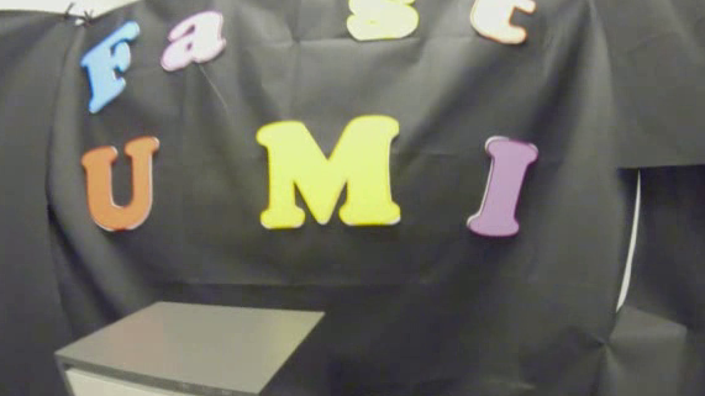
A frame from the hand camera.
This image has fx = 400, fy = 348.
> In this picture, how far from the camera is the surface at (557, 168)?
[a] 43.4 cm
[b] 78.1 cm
b
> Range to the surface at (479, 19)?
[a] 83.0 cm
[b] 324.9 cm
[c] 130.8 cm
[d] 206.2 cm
a
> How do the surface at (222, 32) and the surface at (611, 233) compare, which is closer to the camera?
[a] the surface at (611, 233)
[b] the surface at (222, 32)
a
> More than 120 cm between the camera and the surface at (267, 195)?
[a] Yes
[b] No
b
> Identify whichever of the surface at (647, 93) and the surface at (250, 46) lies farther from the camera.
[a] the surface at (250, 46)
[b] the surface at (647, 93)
a
